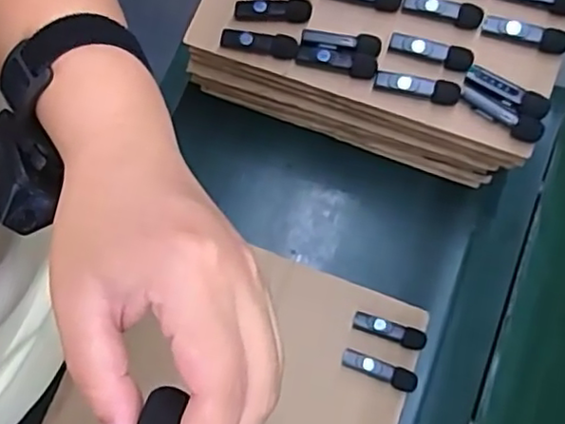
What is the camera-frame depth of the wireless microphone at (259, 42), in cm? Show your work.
Opposite edges: (220, 40), (298, 49)
Actual size across the line of sight ≈ 6.6 cm
Apparent size = √((298 - 220)² + (49 - 40)²) = 79 px
Focal length ≈ 630 px
Distance = focal length · actual size / apparent size = 630 · 6.6 / 79 = 52.6 cm
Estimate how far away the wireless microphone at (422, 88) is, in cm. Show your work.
Opposite edges: (373, 81), (460, 96)
Actual size across the line of sight ≈ 7.0 cm
Apparent size = √((460 - 373)² + (96 - 81)²) = 88 px
Distance = focal length · actual size / apparent size = 630 · 7.0 / 88 = 50.1 cm
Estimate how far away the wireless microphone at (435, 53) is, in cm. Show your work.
Opposite edges: (388, 43), (473, 63)
Actual size across the line of sight ≈ 7.0 cm
Apparent size = √((473 - 388)² + (63 - 43)²) = 87 px
Distance = focal length · actual size / apparent size = 630 · 7.0 / 87 = 50.7 cm
